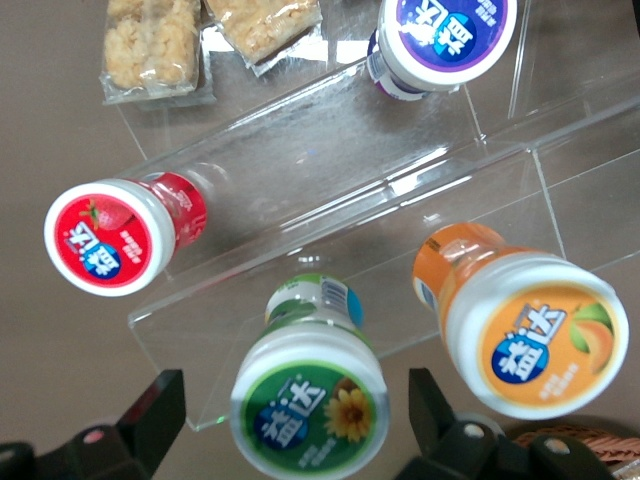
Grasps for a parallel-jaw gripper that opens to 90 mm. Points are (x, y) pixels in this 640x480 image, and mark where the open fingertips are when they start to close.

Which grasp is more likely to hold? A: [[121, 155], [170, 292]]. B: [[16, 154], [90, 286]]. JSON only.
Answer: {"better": "A", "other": "slips"}

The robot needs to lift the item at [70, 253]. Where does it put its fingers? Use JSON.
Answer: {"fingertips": [[100, 161], [165, 293]]}

